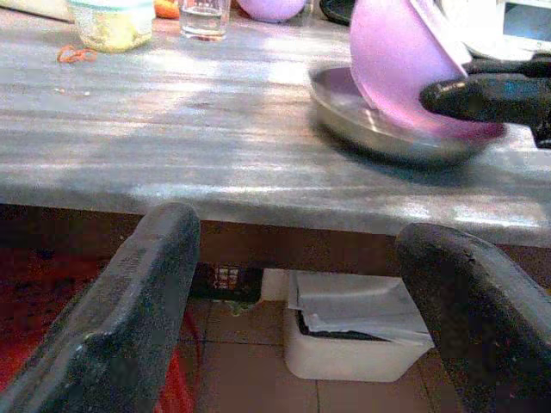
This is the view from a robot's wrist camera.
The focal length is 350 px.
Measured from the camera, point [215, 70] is 35.8 cm away.
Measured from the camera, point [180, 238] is 8.4 cm away.
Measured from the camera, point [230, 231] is 20.9 cm away.
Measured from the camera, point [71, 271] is 45.3 cm away.
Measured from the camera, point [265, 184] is 20.6 cm away.
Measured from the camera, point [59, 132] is 22.3 cm away.
